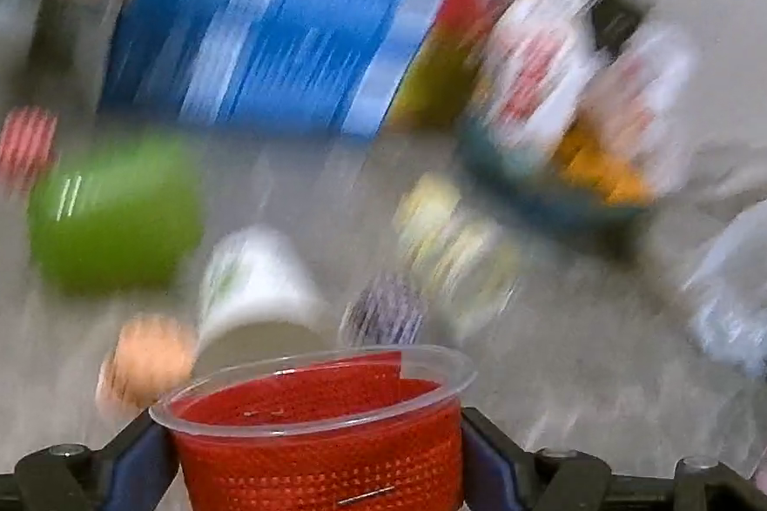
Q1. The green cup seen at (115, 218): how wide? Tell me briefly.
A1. roughly 9.2 cm

